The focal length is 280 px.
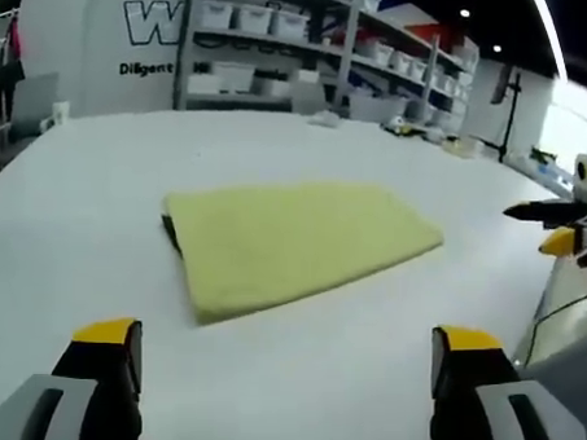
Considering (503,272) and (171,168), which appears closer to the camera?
(503,272)

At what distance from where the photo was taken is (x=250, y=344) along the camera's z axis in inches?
7.68

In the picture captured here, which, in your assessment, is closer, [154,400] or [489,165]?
[154,400]

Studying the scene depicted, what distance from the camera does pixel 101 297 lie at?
19.4cm

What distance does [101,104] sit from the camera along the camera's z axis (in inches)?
75.76

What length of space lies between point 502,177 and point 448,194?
73.7cm

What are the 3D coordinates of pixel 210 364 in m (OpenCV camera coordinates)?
(-0.059, 0.105, 0.173)

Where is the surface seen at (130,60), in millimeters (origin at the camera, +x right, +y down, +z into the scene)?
(-1500, -1461, 1888)

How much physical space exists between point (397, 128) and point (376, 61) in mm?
1956

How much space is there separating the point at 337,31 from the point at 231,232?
3208 millimetres

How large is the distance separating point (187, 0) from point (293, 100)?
1486 millimetres

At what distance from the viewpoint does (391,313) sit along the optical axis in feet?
0.805

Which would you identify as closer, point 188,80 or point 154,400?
point 154,400

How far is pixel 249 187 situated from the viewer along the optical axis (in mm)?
435

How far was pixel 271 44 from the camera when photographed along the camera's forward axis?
95.13 inches

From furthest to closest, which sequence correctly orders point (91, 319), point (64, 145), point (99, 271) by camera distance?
point (64, 145), point (99, 271), point (91, 319)

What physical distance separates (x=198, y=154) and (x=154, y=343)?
445 millimetres

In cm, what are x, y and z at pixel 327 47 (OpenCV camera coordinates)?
(32.5, -159.6, 217.8)

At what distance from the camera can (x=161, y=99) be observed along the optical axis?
2238 mm

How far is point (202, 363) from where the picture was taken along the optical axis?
0.172 meters

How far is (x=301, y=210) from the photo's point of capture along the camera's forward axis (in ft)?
1.296

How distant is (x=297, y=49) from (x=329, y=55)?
1.294 feet

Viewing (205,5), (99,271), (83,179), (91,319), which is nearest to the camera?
(91,319)
